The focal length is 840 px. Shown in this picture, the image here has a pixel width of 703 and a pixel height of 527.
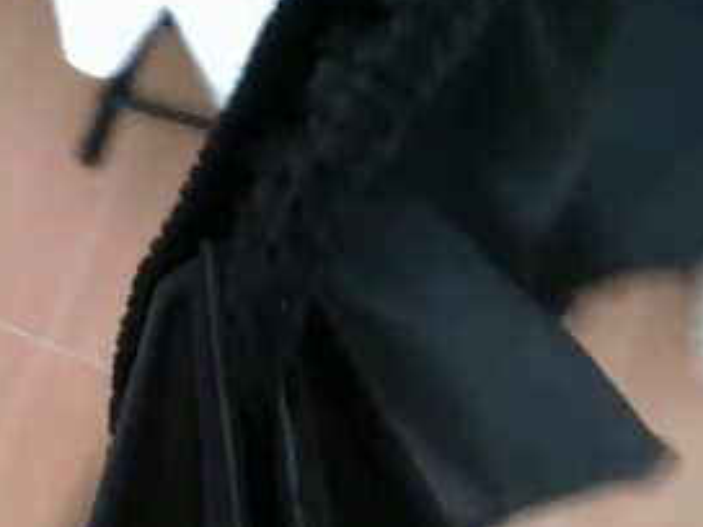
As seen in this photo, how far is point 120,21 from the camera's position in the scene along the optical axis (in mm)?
587

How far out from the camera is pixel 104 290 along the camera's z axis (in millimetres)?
1363

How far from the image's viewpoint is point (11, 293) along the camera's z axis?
1364 mm

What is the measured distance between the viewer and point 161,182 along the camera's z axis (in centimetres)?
141.5

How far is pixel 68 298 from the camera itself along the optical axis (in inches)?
53.55

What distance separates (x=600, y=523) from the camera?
1227 mm

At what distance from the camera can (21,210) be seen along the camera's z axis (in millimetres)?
1409

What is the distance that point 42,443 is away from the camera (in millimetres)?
1285

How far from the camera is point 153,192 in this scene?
141.1 cm
